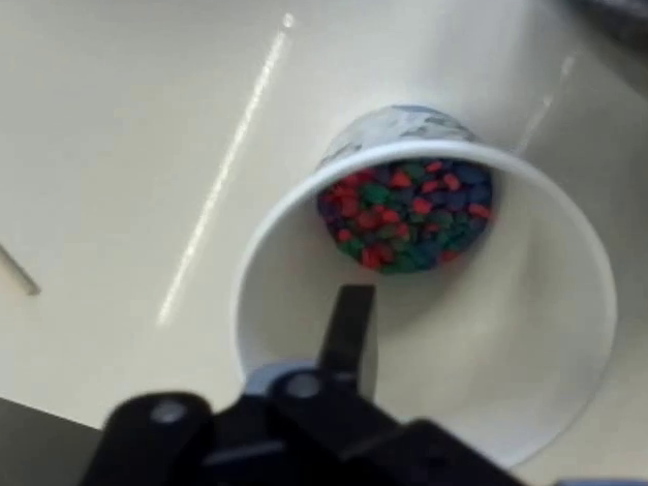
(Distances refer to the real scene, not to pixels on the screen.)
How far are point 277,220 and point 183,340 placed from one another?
15.4 cm

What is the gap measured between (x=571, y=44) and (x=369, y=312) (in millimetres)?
163

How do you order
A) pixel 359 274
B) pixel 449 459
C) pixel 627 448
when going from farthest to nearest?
pixel 627 448
pixel 359 274
pixel 449 459

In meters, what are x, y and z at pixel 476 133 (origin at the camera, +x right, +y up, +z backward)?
(0.057, 0.041, -0.277)

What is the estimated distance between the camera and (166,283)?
0.30 meters

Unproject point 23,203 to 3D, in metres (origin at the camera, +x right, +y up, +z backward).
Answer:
(-0.107, 0.014, -0.293)

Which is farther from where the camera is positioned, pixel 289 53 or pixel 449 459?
pixel 289 53

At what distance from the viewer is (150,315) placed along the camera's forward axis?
30.8 cm

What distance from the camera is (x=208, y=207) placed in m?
0.29

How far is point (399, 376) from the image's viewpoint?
28.7 centimetres

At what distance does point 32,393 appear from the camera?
0.32 metres

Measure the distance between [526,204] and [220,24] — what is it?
0.12 metres

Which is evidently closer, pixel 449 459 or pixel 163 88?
pixel 449 459

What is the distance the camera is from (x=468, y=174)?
10.71 inches

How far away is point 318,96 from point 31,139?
0.10 meters

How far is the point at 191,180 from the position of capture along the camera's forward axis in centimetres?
28.7

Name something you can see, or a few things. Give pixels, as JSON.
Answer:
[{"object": "cup", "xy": [510, 314]}]

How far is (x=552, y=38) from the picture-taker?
0.26m
